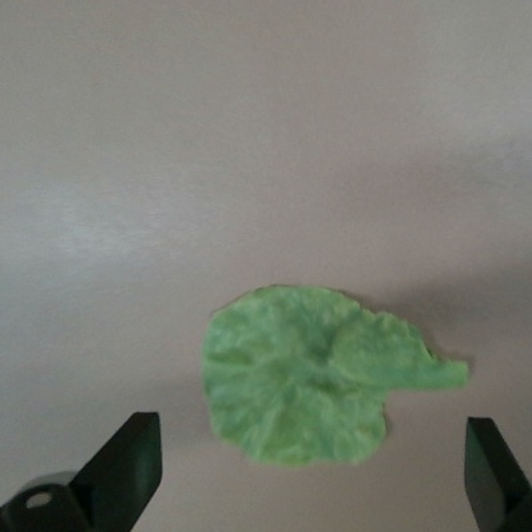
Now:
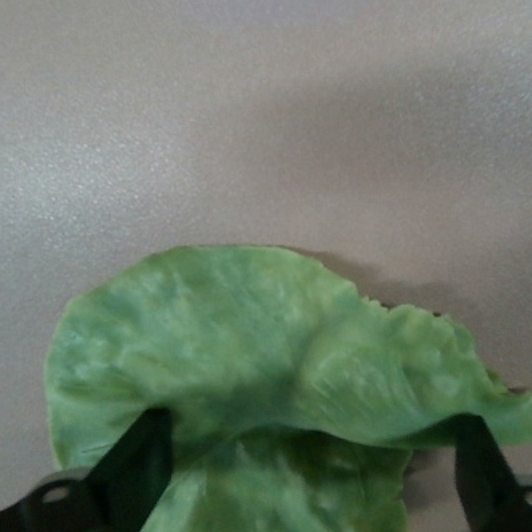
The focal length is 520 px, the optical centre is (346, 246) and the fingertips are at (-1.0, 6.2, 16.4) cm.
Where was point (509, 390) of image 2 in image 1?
[439, 359]
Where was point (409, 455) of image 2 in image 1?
[387, 390]
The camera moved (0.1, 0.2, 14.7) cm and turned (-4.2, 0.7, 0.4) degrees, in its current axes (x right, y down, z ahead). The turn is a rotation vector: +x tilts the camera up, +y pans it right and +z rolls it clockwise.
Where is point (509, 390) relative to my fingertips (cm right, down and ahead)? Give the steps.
Match in image 1: (439, 359)
Lens distortion: small
With the camera's turn undone = (439, 359) rotated by (4.2, -0.7, -0.4) degrees = (432, 319)
Parallax in x = 432 − 509 = -77 px
Pixels from centre = 432 − 346 = 86 px
Depth = (focal length × move right − pixels from centre × move ahead) ÷ parallax = (520 × 0.1 − 86 × 14.7) ÷ (-77) = (52 − 1264.2) ÷ (-77) = -1212.2 ÷ (-77) = 15.7 cm
Right of the camera = (x − centre x) × depth ÷ focal length = (509 − 346) × 15.7 ÷ 520 = 4.9 cm
Down from the camera = (y − centre y) × depth ÷ focal length = (390 − 246) × 15.7 ÷ 520 = 4.3 cm
From the fingertips = (right, down, depth) − fingertips = (4.9, 4.3, 15.7) − (-1.0, 6.2, 16.4) = (5.9, -1.9, -0.7) cm
Would closing now pinch that exact spot? no
